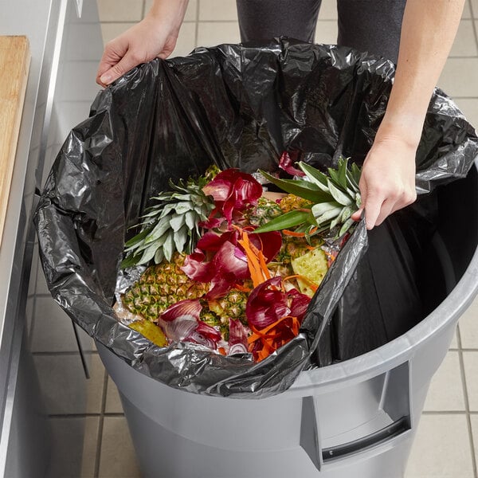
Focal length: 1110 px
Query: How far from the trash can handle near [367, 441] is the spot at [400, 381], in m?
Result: 0.10 meters.
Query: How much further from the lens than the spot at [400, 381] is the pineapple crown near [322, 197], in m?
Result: 0.20 meters.
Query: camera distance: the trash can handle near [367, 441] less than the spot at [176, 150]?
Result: Yes.
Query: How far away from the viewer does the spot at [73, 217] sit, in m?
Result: 1.38 meters.
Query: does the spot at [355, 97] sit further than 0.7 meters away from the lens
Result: Yes.
